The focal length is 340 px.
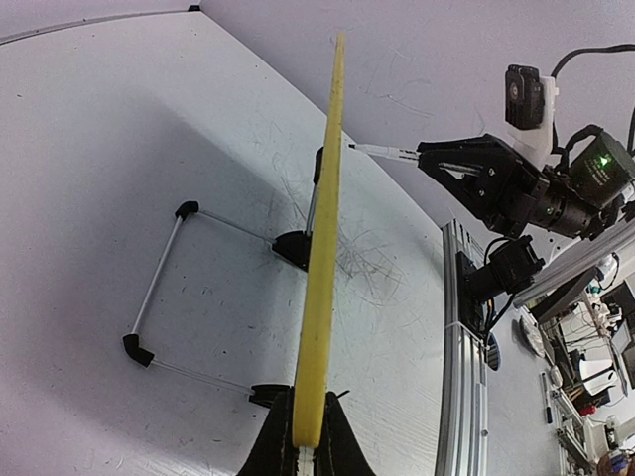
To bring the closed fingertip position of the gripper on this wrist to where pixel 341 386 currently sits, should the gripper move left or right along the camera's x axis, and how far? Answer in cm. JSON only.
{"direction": "right", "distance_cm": 3.2}

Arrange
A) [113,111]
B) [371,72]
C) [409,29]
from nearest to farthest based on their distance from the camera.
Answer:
[113,111] < [409,29] < [371,72]

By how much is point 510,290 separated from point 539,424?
364 millimetres

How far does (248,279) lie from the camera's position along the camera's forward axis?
306 millimetres

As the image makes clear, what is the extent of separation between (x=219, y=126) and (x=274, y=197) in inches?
4.67

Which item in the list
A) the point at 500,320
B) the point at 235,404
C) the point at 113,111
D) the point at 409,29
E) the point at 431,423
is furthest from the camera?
the point at 500,320

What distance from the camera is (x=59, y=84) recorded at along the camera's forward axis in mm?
268

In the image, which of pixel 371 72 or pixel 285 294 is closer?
pixel 285 294

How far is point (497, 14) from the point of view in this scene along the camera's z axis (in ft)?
1.495

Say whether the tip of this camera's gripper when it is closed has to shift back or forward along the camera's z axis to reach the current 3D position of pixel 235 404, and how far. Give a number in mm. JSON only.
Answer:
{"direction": "forward", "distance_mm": 136}

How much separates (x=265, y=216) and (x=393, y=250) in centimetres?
23.2

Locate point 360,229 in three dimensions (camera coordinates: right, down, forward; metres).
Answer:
(0.074, -0.003, 0.480)

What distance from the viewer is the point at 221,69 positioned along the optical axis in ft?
1.602

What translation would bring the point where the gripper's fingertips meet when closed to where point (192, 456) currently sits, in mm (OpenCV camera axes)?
(-79, 101, 92)

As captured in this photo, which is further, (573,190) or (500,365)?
(500,365)

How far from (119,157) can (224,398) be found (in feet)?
0.767

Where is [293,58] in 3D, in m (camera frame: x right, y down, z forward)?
(-0.032, -0.354, 0.625)

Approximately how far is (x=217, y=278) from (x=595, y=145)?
364 millimetres

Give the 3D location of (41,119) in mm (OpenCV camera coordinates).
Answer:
(-253, -106, 238)

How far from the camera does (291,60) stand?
0.628 meters

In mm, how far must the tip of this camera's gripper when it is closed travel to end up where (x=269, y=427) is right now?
26

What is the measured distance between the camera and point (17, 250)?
7.01 inches

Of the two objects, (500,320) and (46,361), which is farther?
(500,320)

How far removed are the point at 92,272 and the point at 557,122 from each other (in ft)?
2.505

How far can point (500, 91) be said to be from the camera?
0.534 m

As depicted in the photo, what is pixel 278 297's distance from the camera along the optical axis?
318 mm

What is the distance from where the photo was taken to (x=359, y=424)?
0.287 m
